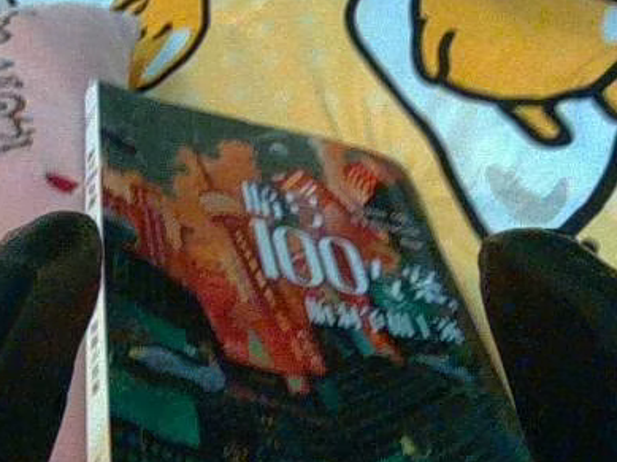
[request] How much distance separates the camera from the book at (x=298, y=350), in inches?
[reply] 7.9 in
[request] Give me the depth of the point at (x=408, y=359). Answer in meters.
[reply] 0.221 m
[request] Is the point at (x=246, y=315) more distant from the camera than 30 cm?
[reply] no
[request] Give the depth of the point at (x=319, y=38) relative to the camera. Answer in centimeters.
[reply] 34.8 cm
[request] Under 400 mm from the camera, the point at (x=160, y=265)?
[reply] yes
